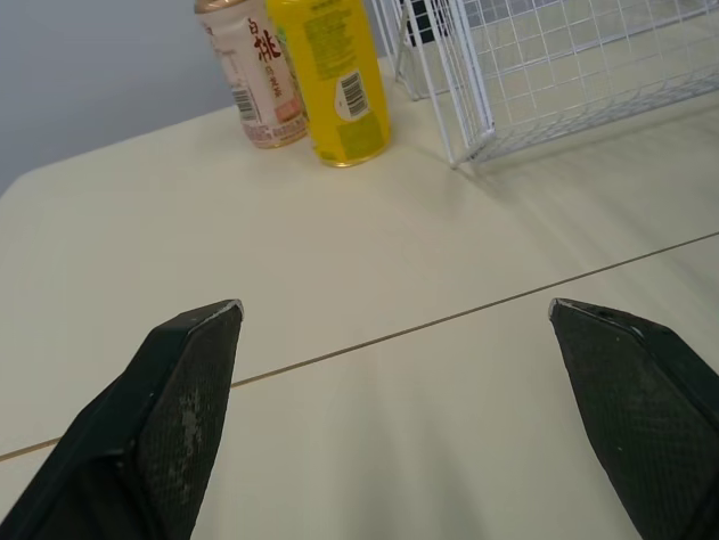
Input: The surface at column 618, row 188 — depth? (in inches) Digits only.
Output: 9.5
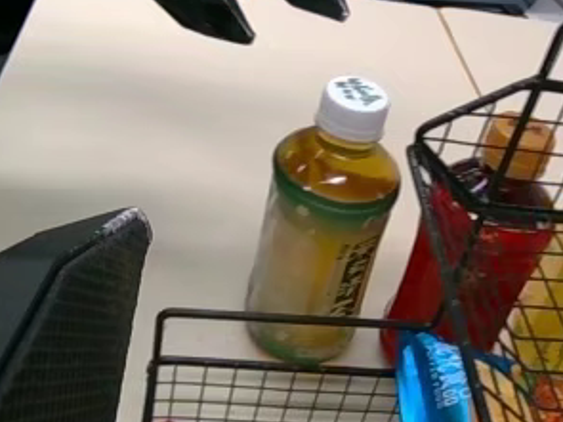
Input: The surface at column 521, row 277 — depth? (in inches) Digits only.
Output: 13.1
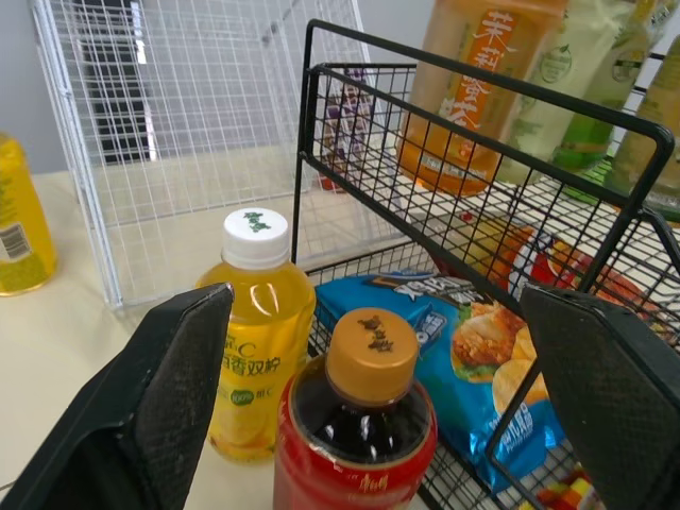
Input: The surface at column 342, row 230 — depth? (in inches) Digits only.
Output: 19.1
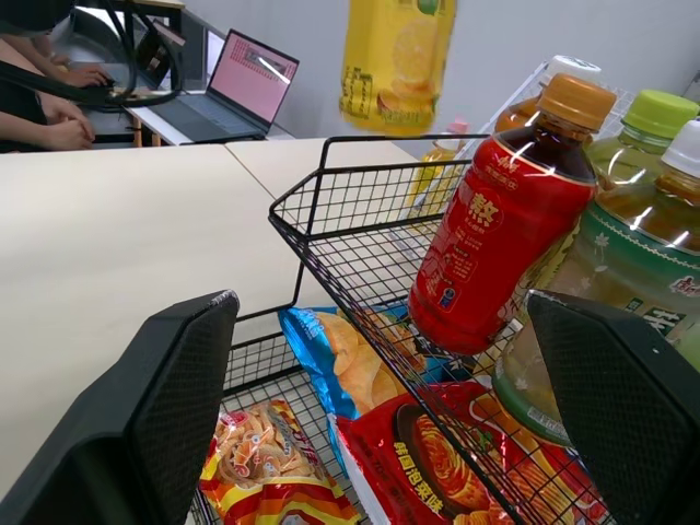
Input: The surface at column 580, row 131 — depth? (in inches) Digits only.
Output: 7.2
